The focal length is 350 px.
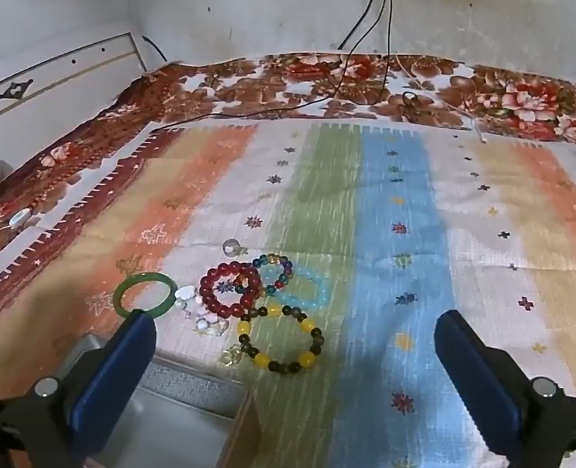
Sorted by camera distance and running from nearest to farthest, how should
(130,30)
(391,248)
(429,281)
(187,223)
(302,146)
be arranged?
(429,281) < (391,248) < (187,223) < (302,146) < (130,30)

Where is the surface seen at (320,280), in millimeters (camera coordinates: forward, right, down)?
(365, 35, 50)

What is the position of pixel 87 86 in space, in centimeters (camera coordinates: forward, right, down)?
(92.9, -66.9, -47.9)

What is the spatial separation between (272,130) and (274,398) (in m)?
0.576

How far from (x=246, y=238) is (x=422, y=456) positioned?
318 millimetres

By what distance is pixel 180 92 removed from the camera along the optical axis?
37.66 inches

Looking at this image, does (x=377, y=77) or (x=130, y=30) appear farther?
(x=130, y=30)

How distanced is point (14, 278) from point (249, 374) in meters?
0.373

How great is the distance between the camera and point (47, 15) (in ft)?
2.401

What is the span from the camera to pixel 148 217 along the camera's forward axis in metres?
0.486

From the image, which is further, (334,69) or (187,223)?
(334,69)

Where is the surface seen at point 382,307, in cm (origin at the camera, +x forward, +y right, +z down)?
(32.6, 9.2, 7.3)

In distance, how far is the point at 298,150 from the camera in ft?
2.051

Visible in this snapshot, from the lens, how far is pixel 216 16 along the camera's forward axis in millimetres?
1034

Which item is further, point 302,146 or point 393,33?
point 393,33

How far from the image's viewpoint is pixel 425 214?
439 mm

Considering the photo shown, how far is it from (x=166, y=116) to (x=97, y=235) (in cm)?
50.4

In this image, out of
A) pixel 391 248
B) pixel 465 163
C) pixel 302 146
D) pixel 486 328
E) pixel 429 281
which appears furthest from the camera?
pixel 302 146

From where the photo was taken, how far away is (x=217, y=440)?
0.227 meters

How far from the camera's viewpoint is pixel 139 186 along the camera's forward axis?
1.867 feet

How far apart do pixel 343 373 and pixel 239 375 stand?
89 mm

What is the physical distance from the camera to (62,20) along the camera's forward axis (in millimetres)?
790

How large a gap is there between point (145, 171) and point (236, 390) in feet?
1.707
